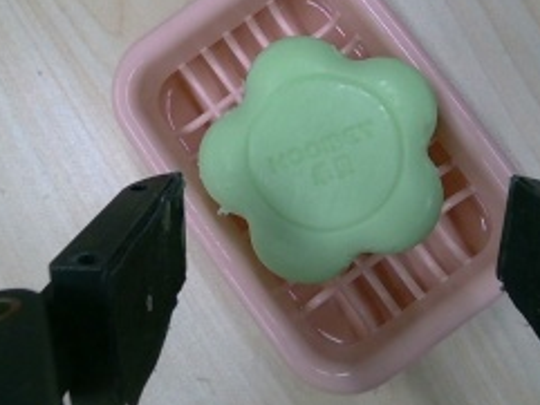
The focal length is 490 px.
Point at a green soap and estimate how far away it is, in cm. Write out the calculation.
Position in the image: (317, 166)
Edges: (311, 39), (328, 278)
Size in the image = √((328 − 311)² + (278 − 39)²) = 240 px
True size ≈ 6.1 cm
Distance = focal length × true size / size in the image = 490 × 6.1 / 240 = 12.5 cm
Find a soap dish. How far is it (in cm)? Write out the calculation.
Position in the image: (350, 327)
Edges: (207, 250), (445, 79)
Size in the image = √((445 − 207)² + (250 − 79)²) = 293 px
True size ≈ 8.5 cm
Distance = focal length × true size / size in the image = 490 × 8.5 / 293 = 14.2 cm
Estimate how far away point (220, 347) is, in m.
0.169
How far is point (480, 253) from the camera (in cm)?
14.6
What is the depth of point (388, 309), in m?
0.148
